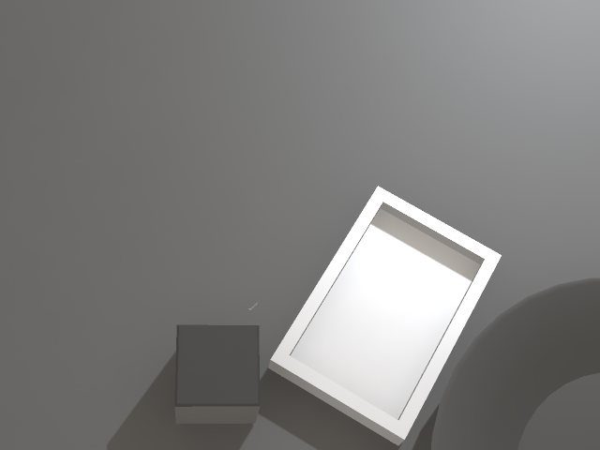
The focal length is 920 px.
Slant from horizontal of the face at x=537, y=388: 21 degrees
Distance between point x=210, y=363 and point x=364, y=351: 8 cm
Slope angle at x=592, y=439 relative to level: 0 degrees
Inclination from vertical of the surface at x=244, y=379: 90 degrees
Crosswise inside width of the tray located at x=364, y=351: 6 cm
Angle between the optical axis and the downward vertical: 25 degrees
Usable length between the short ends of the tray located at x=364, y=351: 10 cm
